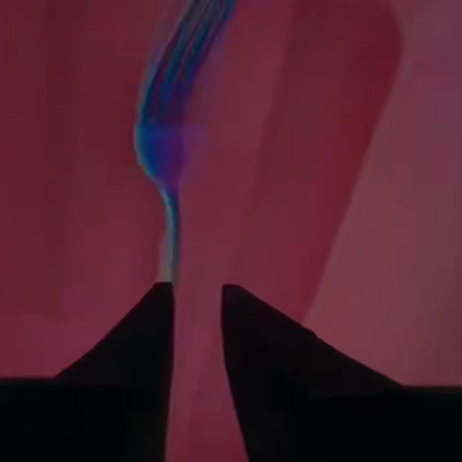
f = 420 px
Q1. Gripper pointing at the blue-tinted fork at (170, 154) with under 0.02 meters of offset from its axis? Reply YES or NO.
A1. NO.

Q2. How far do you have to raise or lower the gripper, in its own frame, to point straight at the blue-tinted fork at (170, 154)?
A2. 31 millimeters up.

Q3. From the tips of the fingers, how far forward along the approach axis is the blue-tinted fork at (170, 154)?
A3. 56 millimeters.

